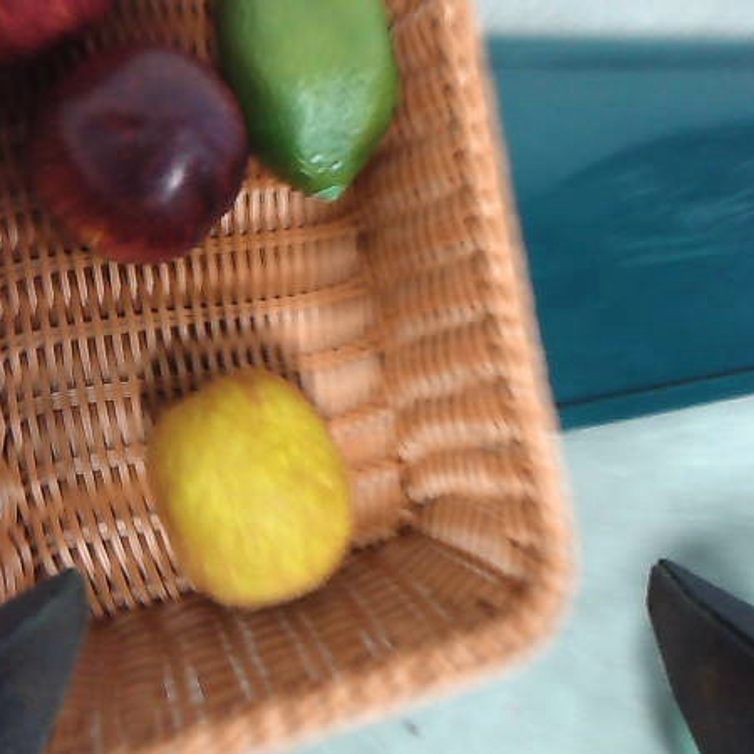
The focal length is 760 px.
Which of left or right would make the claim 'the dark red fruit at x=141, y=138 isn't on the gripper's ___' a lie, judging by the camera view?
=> left
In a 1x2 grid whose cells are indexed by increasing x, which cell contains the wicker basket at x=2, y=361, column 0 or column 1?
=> column 0
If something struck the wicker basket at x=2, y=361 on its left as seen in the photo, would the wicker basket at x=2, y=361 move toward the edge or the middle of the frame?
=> the middle
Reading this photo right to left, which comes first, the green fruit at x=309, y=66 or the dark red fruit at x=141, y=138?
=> the green fruit
